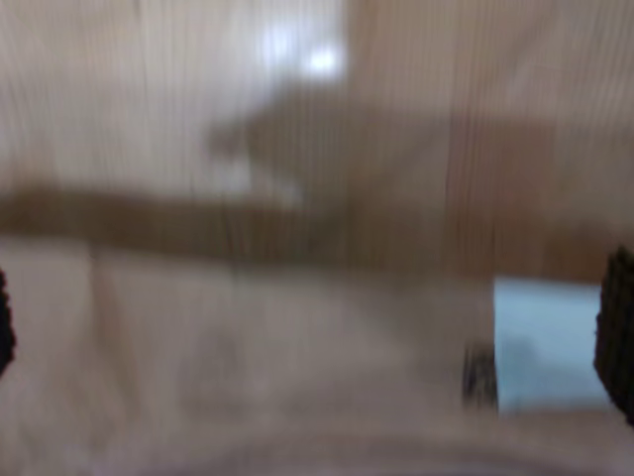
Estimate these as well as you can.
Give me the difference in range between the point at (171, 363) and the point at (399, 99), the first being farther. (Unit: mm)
44
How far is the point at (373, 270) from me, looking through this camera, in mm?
284
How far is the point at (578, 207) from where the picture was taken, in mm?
268
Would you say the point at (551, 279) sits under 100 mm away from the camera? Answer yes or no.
No.
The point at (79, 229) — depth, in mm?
293
